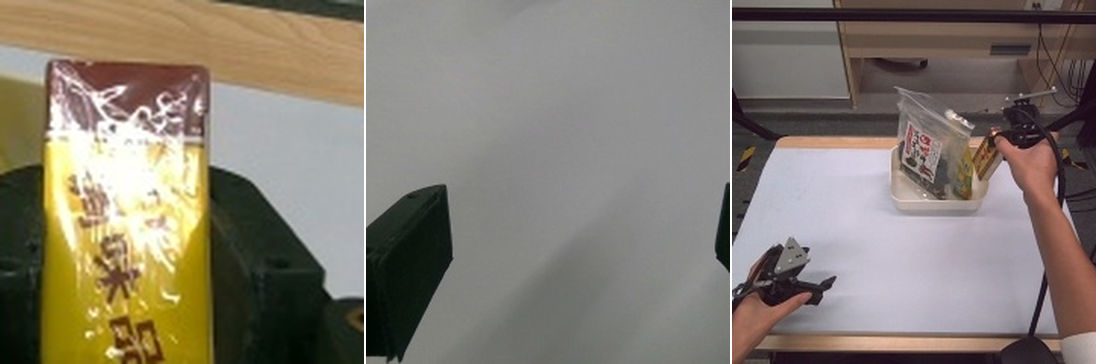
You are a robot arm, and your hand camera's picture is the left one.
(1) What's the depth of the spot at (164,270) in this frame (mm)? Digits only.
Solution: 91
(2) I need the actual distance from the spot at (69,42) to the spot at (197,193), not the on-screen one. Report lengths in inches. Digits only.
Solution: 12.4
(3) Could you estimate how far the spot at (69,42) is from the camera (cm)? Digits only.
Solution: 38.8
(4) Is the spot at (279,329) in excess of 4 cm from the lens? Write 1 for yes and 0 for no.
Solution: 1
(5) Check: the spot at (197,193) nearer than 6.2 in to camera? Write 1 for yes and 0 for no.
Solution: 1
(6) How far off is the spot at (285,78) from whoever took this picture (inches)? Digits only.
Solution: 15.3
